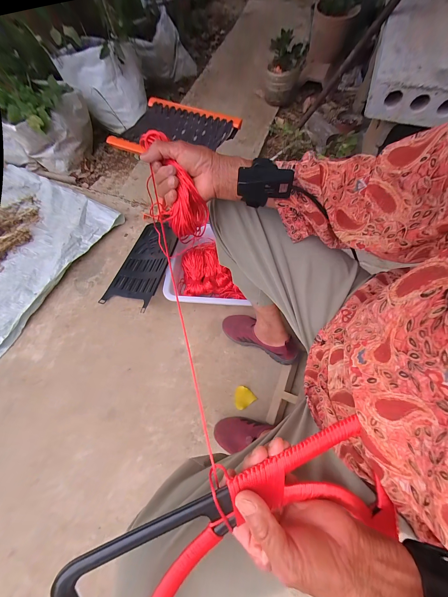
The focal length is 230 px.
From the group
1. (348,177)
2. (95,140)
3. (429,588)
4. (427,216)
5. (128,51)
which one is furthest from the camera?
(95,140)

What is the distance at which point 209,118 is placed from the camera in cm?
70.7

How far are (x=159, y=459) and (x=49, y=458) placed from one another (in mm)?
303

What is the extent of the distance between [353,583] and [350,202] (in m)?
0.38

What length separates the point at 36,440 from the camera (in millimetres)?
644

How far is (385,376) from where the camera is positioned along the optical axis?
0.23 metres

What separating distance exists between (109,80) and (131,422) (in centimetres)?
147.0

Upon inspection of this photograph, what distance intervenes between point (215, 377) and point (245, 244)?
44.5cm

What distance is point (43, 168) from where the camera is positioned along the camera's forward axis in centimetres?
114.2

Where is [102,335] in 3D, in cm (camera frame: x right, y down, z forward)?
(-40.9, 12.3, 76.5)

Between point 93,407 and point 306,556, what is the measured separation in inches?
26.15

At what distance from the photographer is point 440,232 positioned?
22.3cm

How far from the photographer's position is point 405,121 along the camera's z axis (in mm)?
593

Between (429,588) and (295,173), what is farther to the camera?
(295,173)

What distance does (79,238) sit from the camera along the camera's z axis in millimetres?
901

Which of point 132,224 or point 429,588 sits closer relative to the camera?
point 429,588

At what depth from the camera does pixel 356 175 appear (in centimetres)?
29.0

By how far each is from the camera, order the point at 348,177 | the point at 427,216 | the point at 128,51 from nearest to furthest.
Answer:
the point at 427,216 < the point at 348,177 < the point at 128,51

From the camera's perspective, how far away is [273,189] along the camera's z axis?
0.954 ft

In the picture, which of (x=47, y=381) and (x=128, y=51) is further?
(x=128, y=51)

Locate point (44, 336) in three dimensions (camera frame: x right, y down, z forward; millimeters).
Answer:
(-597, 127, 757)

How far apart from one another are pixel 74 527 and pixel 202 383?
1.451ft

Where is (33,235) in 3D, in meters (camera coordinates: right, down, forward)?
(-0.786, -0.261, 0.941)
